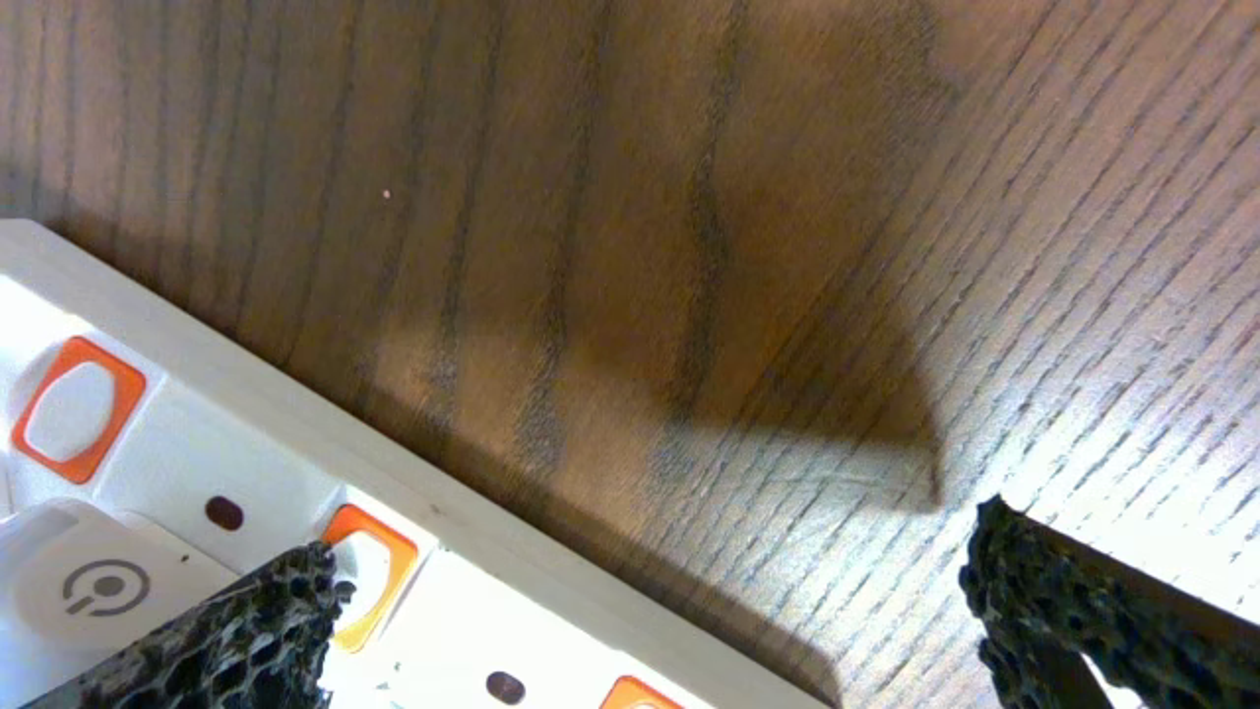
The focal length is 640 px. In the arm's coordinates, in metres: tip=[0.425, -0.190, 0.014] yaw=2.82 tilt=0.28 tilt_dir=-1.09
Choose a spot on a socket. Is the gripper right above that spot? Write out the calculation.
Socket: pixel (215, 515)
Spot straight below the gripper: (648, 514)
Error right in the picture ≈ -0.068 m
Error up in the picture ≈ 0.006 m
Picture right, in the arm's axes = (cos(yaw), sin(yaw)) = (cos(2.82), sin(2.82)) = (-0.949, 0.316)
Picture up, in the arm's axes = (-sin(yaw), cos(yaw)) = (-0.316, -0.949)
Move = error right * picture right + error up * picture up = -0.068 * (-0.949, 0.316) + 0.006 * (-0.316, -0.949) = (0.063, -0.027) m
Goal = tip + move = (0.425, -0.190) + (0.063, -0.027) = (0.488, -0.217) m
Distance to move = sqrt(0.063^2 + (-0.027)^2) = 0.069 m
Lined up (within 0.02 m)? 0.069 >= 0.02, so no
